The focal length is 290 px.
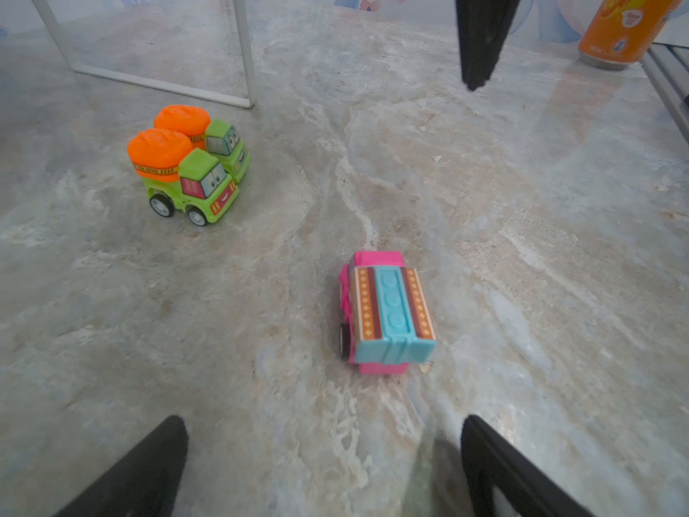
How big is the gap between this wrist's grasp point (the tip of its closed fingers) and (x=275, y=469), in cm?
2.1

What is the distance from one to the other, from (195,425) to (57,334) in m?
0.08

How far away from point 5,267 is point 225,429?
0.526 ft

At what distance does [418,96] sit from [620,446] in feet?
0.98

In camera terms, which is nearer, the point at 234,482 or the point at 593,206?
the point at 234,482

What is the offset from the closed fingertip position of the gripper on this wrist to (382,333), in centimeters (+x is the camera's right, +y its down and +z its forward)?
(2.0, -2.9, 0.4)

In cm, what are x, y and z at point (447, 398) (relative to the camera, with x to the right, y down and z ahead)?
(3.9, 5.0, 11.4)

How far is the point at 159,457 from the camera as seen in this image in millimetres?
74

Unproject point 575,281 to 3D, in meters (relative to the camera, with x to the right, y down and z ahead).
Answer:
(0.116, 0.011, 0.155)

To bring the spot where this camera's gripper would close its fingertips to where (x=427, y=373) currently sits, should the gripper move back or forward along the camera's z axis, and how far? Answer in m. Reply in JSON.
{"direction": "forward", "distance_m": 0.027}

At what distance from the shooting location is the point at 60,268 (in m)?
0.15

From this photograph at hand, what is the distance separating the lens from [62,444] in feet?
0.31

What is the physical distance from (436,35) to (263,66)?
0.935 feet

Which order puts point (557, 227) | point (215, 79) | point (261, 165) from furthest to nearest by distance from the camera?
point (215, 79)
point (261, 165)
point (557, 227)

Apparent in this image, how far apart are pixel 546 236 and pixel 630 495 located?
0.383 feet

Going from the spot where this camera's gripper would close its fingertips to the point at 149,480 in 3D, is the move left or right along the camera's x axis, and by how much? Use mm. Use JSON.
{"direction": "left", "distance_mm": 42}

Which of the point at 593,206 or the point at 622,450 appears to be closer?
the point at 622,450

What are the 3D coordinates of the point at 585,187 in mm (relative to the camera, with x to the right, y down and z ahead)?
(163, -45, 210)

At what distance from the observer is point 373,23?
51.5 cm

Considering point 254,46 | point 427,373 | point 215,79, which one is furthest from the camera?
point 254,46

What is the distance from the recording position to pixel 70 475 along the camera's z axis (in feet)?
0.29

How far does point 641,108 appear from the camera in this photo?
0.29m

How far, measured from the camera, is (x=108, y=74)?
0.34 m

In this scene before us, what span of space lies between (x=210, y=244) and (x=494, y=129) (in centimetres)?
25.0

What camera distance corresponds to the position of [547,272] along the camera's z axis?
15.8 centimetres

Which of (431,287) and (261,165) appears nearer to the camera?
(431,287)

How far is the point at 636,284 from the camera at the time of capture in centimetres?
15.5
